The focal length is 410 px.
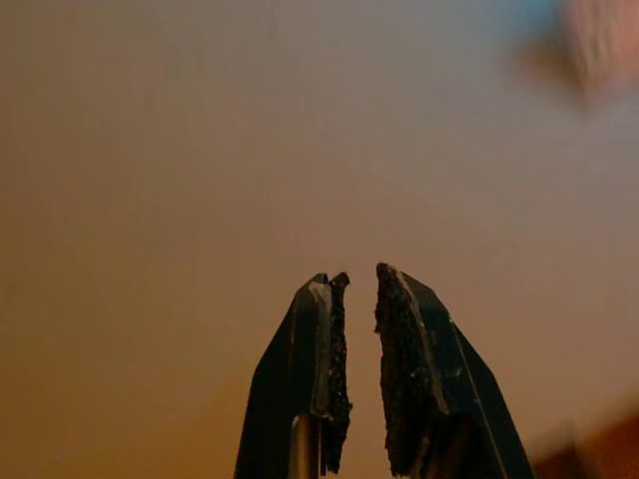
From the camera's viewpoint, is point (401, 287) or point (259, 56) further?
point (259, 56)

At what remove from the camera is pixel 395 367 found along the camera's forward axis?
83 millimetres

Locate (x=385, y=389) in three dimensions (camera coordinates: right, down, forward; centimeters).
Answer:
(1.5, 3.4, 9.0)

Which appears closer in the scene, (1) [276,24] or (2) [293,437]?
(2) [293,437]

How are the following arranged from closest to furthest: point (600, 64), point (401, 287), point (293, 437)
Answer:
point (293, 437) < point (401, 287) < point (600, 64)

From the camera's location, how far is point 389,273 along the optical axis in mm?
105

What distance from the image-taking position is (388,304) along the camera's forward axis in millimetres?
96

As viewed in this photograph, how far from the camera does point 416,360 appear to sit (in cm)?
7.6

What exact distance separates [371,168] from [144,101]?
4.72 inches

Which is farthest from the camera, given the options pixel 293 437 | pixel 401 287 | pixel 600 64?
pixel 600 64

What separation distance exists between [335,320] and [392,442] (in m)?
0.027

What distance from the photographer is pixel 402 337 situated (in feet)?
0.276

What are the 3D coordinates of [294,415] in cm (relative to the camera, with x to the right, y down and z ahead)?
(-0.4, 3.0, 6.7)

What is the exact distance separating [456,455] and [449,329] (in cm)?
2.3

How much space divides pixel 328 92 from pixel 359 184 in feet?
0.158

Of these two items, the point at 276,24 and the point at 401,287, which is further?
the point at 276,24

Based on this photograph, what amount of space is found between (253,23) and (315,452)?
0.179 m

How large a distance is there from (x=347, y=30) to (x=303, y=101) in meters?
0.037

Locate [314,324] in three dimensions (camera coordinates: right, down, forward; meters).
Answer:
(-0.001, 0.018, 0.082)

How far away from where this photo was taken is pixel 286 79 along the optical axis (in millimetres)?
193

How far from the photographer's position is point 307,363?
74mm

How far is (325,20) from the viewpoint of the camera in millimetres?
181

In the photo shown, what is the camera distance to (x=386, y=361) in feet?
0.301
